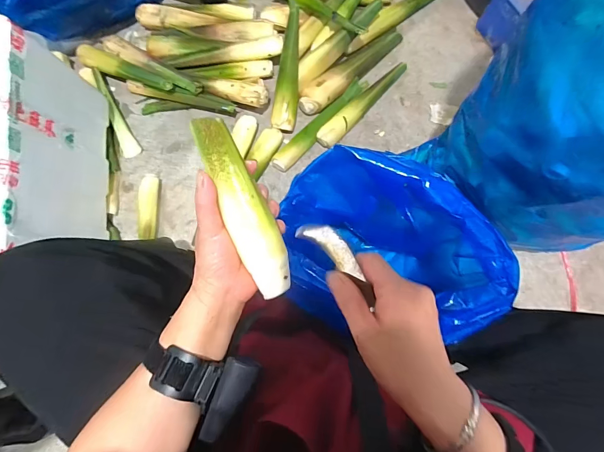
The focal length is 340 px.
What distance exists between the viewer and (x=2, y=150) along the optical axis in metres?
0.535

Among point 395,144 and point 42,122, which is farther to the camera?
point 395,144

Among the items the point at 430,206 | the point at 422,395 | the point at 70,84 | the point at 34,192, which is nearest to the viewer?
the point at 422,395

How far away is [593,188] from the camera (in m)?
0.457

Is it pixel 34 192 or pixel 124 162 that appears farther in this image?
pixel 124 162

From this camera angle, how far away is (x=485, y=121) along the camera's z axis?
545mm

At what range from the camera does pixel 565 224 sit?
0.558 meters

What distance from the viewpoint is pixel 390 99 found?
0.874 meters

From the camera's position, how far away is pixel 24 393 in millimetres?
356

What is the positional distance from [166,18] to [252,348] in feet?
2.952

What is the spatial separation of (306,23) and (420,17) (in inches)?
13.37

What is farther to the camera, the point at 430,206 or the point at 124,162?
the point at 124,162

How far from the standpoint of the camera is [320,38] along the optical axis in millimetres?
872

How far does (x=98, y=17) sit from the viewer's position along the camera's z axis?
34.22 inches

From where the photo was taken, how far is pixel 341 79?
2.711 ft

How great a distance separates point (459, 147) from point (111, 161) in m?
0.798

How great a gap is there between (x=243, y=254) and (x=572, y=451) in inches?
16.52

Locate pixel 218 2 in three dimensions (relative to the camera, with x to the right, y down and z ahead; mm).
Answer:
(-237, -637, 937)

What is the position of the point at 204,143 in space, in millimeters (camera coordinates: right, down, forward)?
(-90, -77, 315)

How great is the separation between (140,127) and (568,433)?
1.002 metres

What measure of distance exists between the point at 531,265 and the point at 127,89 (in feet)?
3.677

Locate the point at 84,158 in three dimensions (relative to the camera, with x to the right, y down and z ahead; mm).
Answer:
(-464, -148, 734)

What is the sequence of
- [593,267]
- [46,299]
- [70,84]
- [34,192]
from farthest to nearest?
1. [593,267]
2. [70,84]
3. [34,192]
4. [46,299]
